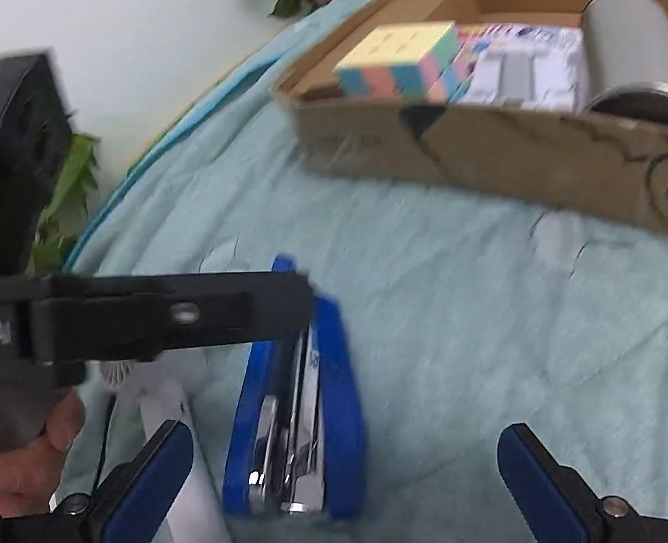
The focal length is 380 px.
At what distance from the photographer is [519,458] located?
0.085 meters

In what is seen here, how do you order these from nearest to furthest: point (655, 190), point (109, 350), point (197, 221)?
1. point (109, 350)
2. point (655, 190)
3. point (197, 221)

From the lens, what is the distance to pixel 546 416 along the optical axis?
0.140 meters

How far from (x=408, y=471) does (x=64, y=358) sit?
0.485ft

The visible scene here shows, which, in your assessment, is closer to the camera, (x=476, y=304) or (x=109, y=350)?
(x=109, y=350)

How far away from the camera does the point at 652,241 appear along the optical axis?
0.158m

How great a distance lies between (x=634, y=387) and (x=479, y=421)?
76 mm

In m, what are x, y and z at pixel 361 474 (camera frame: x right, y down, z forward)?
(0.011, 0.085, 0.145)

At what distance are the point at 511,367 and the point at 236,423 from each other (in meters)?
0.127

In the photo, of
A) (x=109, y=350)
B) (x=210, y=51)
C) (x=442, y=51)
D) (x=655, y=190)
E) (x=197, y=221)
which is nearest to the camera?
(x=109, y=350)

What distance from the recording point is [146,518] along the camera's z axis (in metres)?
0.068

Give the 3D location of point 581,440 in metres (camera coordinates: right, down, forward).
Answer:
(0.105, 0.069, 0.125)

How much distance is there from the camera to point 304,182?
327mm

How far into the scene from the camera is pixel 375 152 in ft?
0.838

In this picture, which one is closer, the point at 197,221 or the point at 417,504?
the point at 417,504

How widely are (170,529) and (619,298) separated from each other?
0.280 meters

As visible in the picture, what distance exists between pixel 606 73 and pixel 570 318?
0.430 feet

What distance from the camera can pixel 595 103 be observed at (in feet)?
0.453

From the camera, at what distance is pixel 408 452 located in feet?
0.519

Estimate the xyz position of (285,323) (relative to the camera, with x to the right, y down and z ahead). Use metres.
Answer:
(-0.014, 0.015, 0.108)

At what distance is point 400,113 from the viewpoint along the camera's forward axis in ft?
0.693

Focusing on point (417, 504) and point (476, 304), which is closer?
point (417, 504)

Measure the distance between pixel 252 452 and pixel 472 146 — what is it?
193 mm
